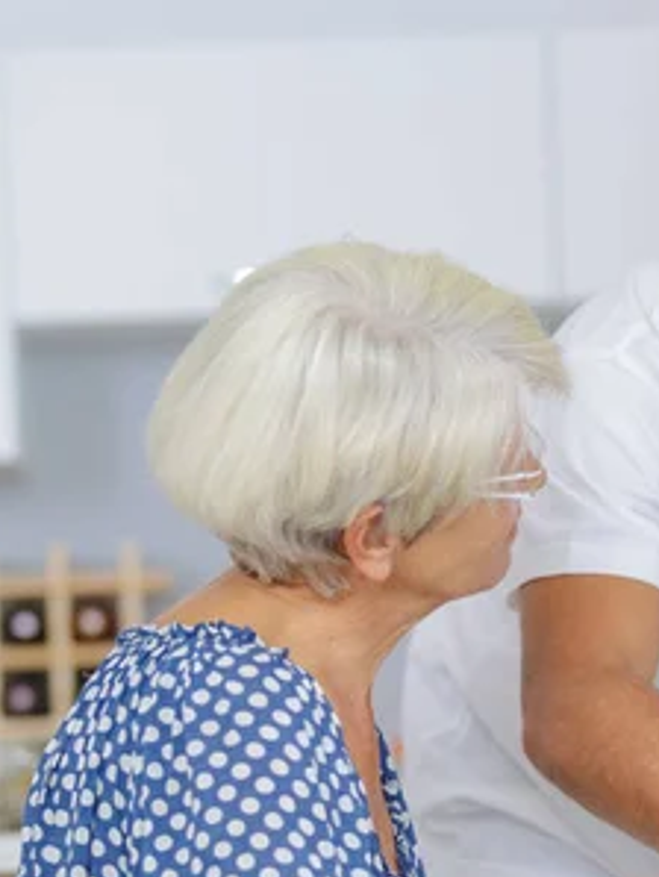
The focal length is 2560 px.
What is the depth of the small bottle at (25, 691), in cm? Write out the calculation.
Endpoints: (0, 696), (50, 696)
Physical size ≈ 7.7 cm
Size in the image = 50 - 0 = 50 px
Depth = focal length * physical size / size in the image = 2560 * 7.7 / 50 = 394.2 cm
